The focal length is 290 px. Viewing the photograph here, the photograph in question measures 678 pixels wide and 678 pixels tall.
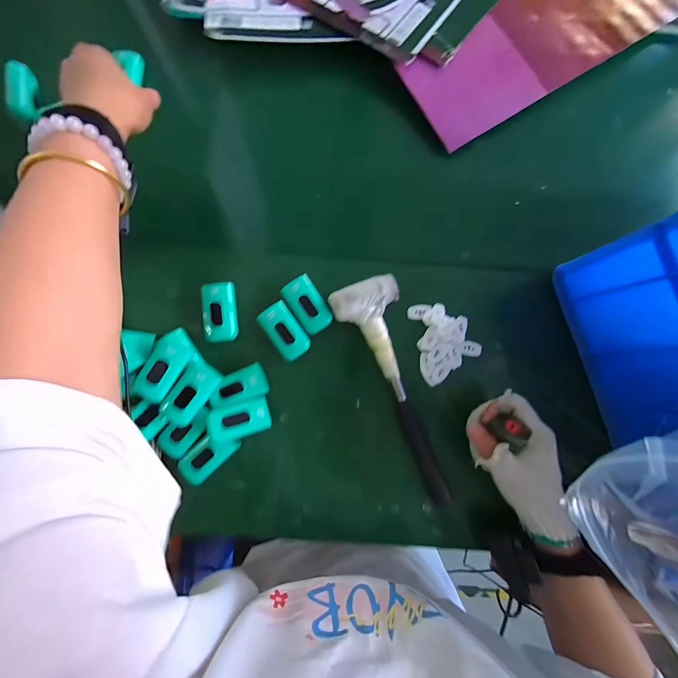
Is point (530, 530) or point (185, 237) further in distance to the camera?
point (185, 237)

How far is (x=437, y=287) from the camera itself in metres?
0.463

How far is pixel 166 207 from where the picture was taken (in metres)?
0.478

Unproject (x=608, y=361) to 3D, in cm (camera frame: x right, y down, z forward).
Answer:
(31.6, 2.7, 33.6)

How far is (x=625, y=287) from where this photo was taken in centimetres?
29.3

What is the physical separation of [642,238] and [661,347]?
0.107 m

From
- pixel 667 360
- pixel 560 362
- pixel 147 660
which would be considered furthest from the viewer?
pixel 560 362

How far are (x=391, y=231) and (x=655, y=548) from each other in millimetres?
492

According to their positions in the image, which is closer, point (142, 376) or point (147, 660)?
point (147, 660)

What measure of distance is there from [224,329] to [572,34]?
2.096 ft

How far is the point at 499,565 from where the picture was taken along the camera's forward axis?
1.051 ft

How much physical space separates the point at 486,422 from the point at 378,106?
0.497 m

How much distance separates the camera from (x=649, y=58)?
44.8 centimetres

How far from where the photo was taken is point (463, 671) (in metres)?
0.217

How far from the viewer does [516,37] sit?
1.382 feet

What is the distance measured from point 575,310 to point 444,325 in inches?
6.52

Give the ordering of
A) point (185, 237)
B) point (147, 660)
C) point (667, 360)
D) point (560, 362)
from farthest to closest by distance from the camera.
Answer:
point (185, 237) → point (560, 362) → point (667, 360) → point (147, 660)

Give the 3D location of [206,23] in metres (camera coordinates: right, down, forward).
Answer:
(-0.176, -0.420, 0.382)

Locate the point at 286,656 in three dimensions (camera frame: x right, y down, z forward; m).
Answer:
(-0.038, 0.230, 0.208)

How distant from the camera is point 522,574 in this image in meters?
0.305

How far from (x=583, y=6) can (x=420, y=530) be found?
29.93 inches

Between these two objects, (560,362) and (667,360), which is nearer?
(667,360)

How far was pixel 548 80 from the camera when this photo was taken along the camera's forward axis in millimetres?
410
